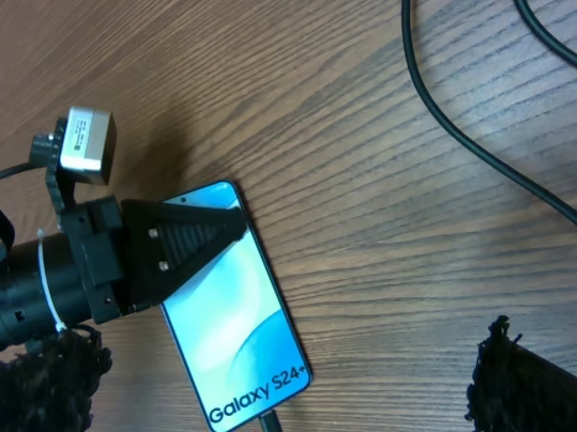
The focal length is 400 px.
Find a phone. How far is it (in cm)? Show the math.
Position in the image: (239, 321)
Edges: (168, 327), (277, 284)
Size in the image = √((277 - 168)² + (327 - 284)²) = 117 px
Real size ≈ 8.1 cm
Depth = focal length × real size / size in the image = 400 × 8.1 / 117 = 27.7 cm
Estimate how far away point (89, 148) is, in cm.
24.1
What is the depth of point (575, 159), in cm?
19.5
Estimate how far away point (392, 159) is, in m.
0.239
